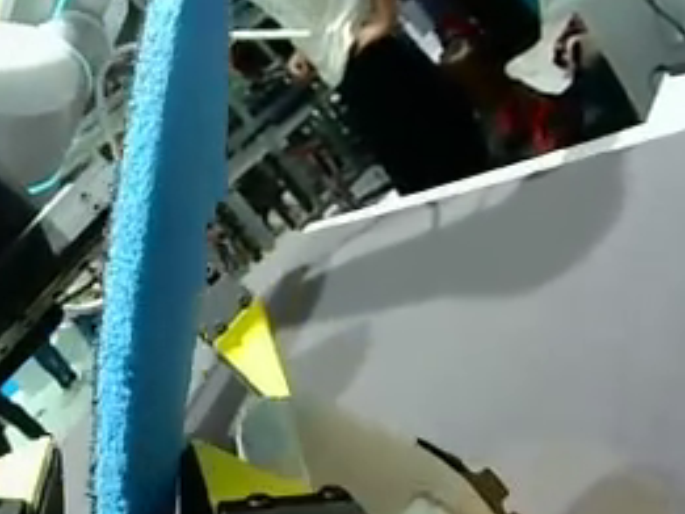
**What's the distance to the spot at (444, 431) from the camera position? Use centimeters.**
27 cm

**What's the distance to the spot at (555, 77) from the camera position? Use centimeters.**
205 cm

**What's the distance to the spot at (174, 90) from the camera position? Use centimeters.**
8 cm

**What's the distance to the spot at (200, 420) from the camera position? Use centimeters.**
50 cm

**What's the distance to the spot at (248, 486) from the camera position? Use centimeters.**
9 cm

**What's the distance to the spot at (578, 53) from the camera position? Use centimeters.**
188 cm

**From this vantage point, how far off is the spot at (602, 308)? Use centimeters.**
26 cm

